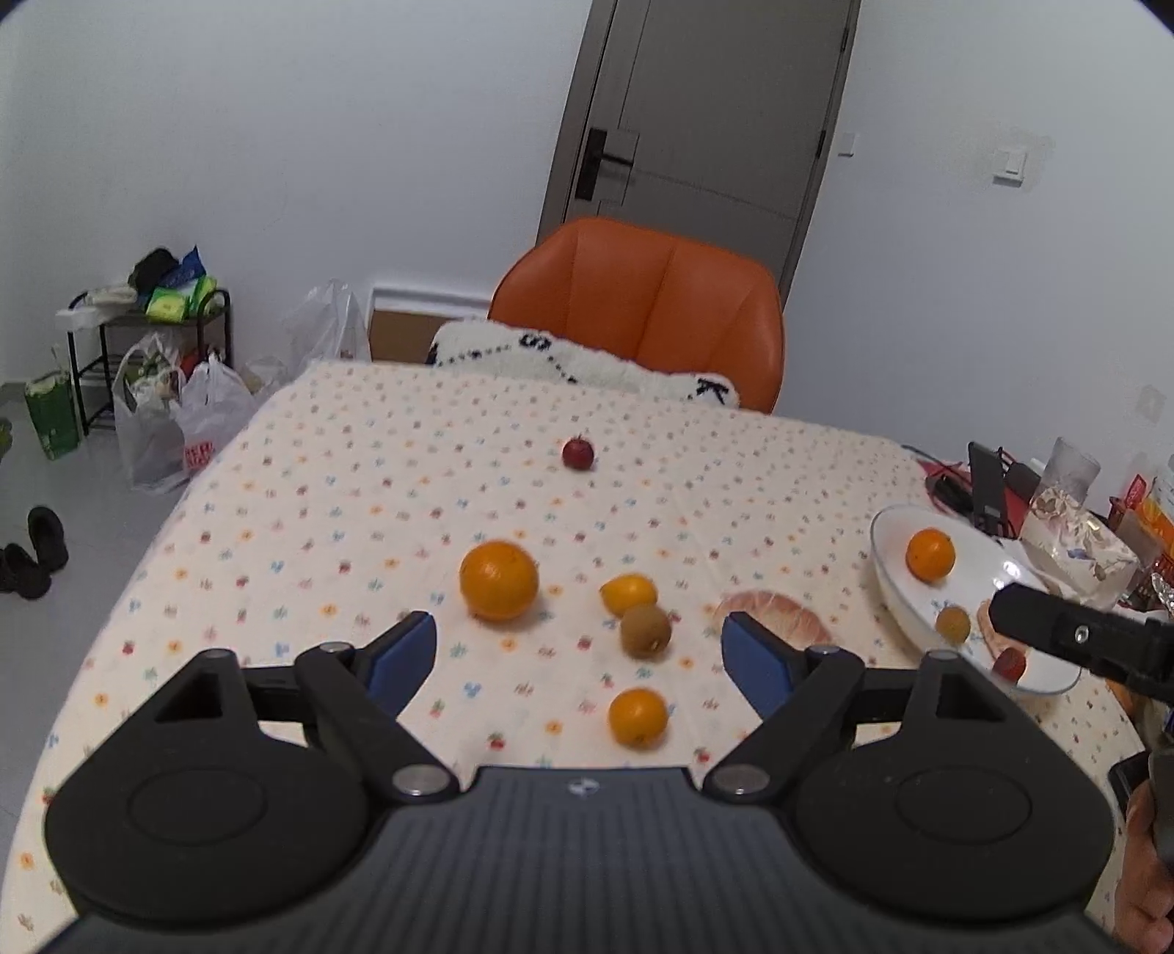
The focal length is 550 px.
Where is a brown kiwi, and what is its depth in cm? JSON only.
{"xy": [645, 630], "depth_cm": 24.7}
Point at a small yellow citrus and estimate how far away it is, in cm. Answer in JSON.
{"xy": [629, 593], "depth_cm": 27.2}
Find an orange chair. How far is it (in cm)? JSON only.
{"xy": [645, 301], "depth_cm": 85.4}
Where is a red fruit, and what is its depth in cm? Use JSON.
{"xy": [577, 452], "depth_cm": 39.5}
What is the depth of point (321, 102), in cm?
118.5
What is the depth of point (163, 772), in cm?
4.8
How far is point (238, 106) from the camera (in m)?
1.114
